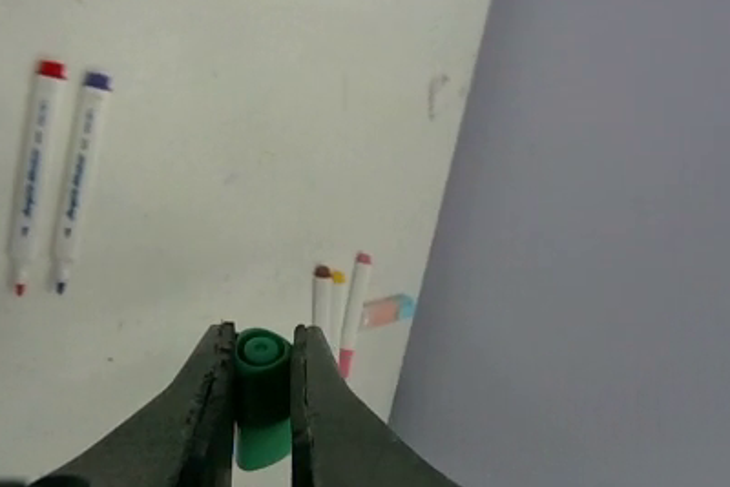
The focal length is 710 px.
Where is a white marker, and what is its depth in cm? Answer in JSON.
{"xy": [95, 90], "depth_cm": 34.3}
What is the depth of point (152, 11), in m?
0.366
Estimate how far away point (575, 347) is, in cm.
77.4
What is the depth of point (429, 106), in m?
0.694
